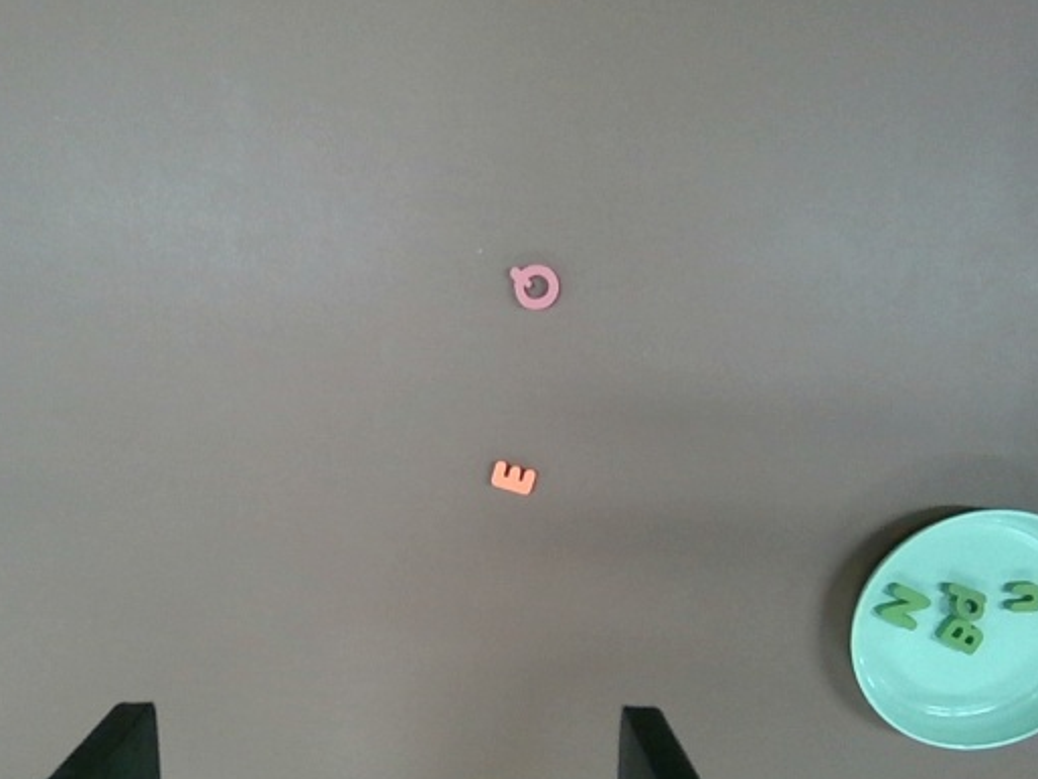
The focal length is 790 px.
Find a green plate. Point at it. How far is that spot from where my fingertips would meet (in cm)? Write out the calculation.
Where the fingertips would meet: pixel (388, 750), depth ≈ 16.4 cm
Green plate: pixel (964, 646), depth ≈ 61.8 cm
Ahead = object depth - fingertip depth = 61.8 - 16.4 = 45.4 cm
Right of the fingertips ≈ 42.9 cm
Down from the fingertips ≈ 9.1 cm
Distance = √(ahead² + right² + down²) = √(45.4² + 42.9² + 9.1²) = 63.1 cm
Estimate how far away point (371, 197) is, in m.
0.58
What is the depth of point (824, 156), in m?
0.56
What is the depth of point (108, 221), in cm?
59.4
